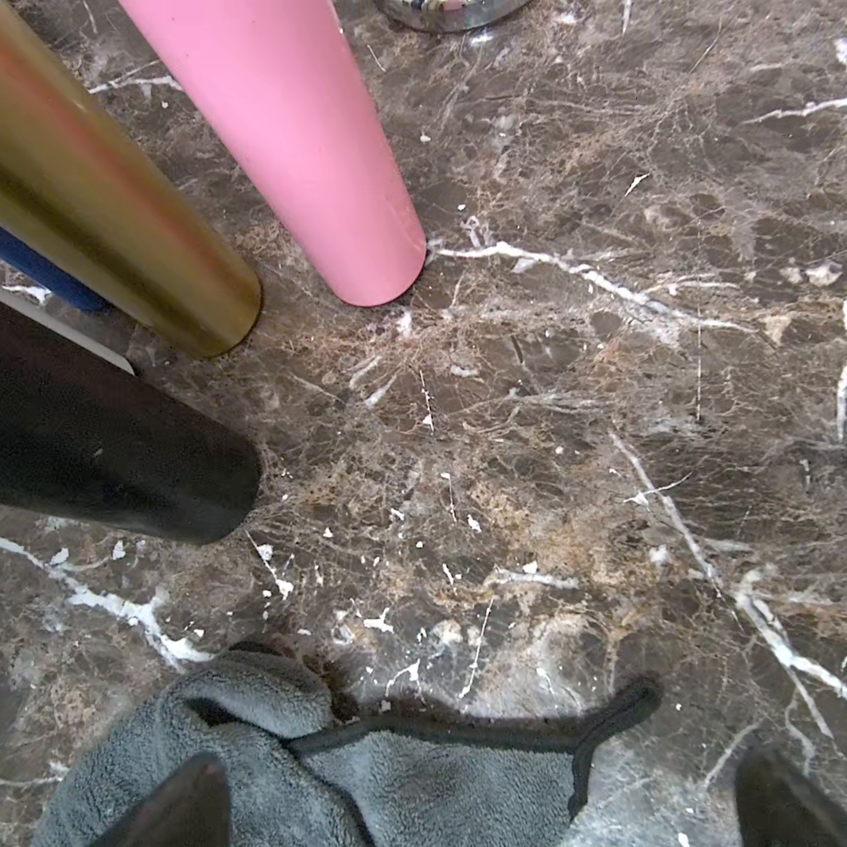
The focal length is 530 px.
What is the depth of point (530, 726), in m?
0.248
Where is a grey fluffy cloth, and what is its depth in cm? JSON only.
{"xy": [397, 820], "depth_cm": 21.3}
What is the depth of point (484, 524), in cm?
27.3
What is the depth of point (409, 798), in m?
0.219
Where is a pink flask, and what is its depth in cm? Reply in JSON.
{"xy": [258, 57], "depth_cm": 17.9}
